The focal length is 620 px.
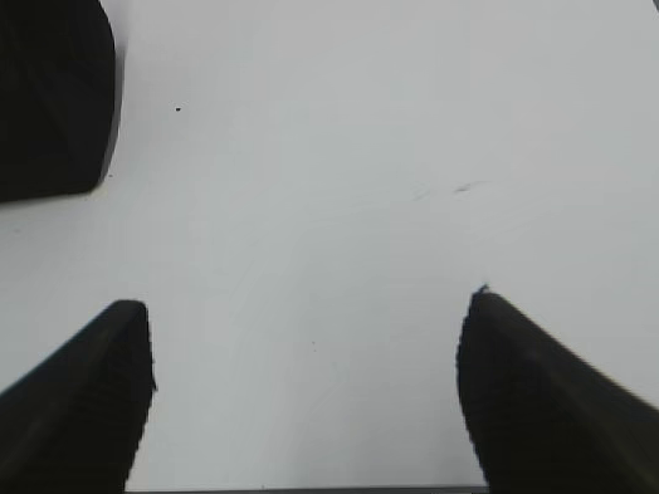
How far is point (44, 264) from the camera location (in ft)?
1.269

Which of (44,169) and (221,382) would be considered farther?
(44,169)

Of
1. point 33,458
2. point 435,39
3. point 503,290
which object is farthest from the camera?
point 435,39

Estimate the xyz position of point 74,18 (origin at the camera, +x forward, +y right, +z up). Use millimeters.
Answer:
(415, -175, 157)

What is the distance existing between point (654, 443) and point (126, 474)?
0.082 metres

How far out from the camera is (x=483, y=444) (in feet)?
0.369

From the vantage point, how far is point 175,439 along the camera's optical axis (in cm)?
32.8

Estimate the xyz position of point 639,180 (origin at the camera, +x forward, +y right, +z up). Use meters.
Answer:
(0.397, 0.196, 0.042)

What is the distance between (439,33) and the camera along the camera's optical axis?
47.6 cm

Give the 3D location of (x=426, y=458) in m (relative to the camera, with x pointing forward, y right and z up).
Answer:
(0.318, 0.049, -0.106)

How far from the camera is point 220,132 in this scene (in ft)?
1.432

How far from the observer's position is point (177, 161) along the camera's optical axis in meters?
0.425

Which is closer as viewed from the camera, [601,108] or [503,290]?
[503,290]

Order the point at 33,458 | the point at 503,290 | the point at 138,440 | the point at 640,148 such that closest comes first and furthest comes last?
1. the point at 33,458
2. the point at 138,440
3. the point at 503,290
4. the point at 640,148

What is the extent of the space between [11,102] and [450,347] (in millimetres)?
289

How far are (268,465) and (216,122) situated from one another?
0.790ft

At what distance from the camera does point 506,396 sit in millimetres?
101

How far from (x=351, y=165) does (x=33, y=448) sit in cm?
35.4

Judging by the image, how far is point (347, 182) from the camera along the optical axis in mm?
407

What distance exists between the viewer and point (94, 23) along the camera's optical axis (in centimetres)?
44.8

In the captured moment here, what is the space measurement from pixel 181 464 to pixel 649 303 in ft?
0.881

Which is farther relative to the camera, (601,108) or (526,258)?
(601,108)

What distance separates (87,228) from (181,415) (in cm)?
14.5
